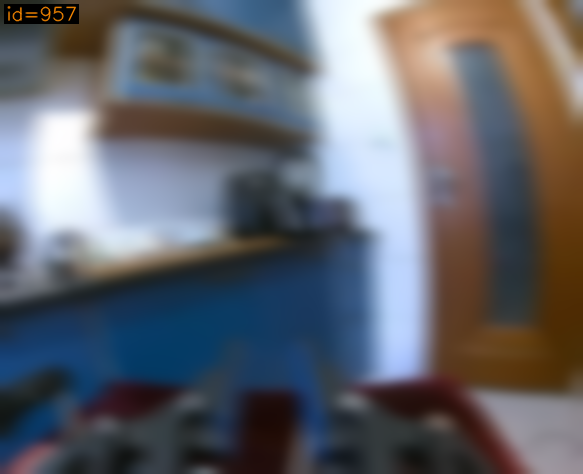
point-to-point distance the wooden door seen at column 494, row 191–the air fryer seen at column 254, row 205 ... 101.7 centimeters
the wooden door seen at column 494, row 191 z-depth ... 100.3 centimeters
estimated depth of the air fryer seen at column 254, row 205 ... 111.5 centimeters
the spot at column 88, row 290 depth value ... 47.7 centimeters
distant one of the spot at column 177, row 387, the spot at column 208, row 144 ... the spot at column 208, row 144
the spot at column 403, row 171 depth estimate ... 128.4 centimeters
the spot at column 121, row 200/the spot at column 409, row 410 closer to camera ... the spot at column 409, row 410
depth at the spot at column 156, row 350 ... 57.8 centimeters
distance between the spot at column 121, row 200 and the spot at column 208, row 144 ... 52.3 centimeters
